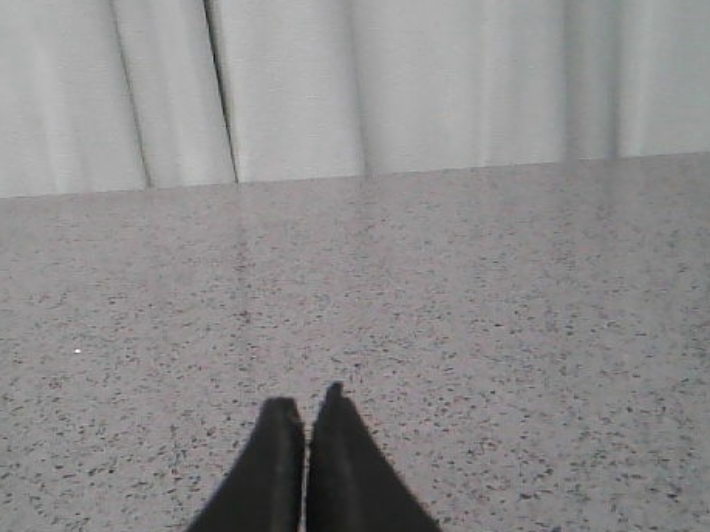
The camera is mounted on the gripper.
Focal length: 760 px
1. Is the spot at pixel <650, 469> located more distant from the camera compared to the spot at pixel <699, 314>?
no
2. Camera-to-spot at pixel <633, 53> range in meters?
0.578m
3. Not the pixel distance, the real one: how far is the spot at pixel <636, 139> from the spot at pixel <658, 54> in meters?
0.066m
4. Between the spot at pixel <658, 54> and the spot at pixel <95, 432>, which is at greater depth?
the spot at pixel <658, 54>
